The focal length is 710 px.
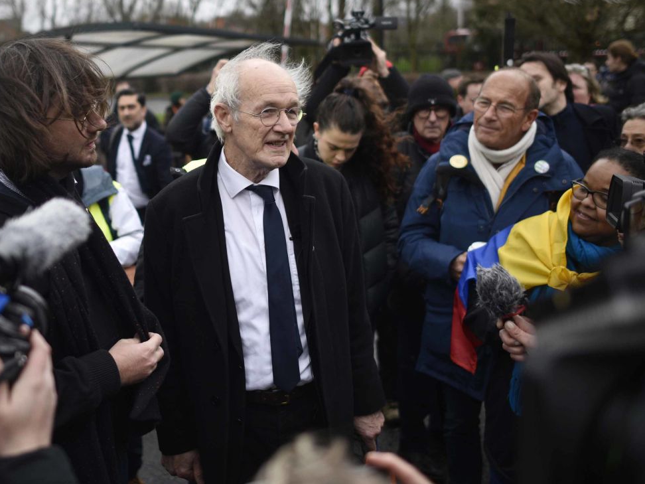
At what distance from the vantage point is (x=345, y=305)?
271cm

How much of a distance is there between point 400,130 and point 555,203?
2.22m

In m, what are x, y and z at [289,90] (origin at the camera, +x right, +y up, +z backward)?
(-0.12, 0.57, -2.71)

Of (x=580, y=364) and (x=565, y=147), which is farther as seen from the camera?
(x=565, y=147)

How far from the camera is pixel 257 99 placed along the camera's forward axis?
105 inches

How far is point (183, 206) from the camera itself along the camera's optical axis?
2.61 meters

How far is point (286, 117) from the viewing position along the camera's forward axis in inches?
107

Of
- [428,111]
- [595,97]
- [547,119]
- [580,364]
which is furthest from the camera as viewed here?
[595,97]

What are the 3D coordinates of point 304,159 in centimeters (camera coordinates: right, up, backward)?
(-7, 33, -282)

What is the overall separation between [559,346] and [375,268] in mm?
2979

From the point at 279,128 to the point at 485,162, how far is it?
1.27 metres

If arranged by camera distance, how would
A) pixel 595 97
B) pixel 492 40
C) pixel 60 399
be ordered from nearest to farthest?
pixel 60 399 → pixel 595 97 → pixel 492 40

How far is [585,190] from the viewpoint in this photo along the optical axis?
9.29ft

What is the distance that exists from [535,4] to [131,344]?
15801 mm

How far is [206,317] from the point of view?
2.57 m

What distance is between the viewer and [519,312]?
9.27 ft

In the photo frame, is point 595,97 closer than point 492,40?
Yes

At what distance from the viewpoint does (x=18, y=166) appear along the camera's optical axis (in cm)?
205

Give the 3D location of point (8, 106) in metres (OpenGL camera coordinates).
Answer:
(-0.89, 0.38, -2.04)

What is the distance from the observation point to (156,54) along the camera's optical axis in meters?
10.9

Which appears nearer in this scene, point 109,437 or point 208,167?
point 109,437

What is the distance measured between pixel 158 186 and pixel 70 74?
4952 millimetres

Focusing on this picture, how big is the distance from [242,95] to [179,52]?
901 cm
